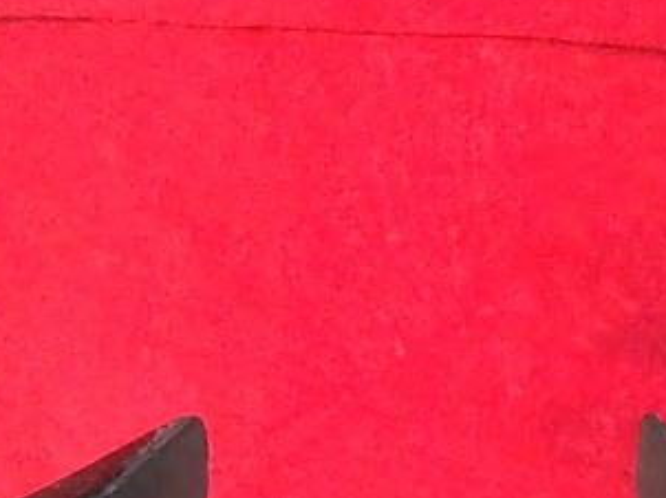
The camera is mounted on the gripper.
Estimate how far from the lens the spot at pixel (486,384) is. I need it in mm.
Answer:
224 millimeters
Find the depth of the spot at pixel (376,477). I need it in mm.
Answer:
240 millimeters
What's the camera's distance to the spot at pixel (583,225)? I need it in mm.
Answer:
208 millimeters
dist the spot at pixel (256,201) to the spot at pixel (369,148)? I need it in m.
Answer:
0.034 meters
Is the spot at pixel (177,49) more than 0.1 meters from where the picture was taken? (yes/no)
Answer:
Yes
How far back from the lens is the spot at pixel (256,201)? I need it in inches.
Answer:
9.3 inches
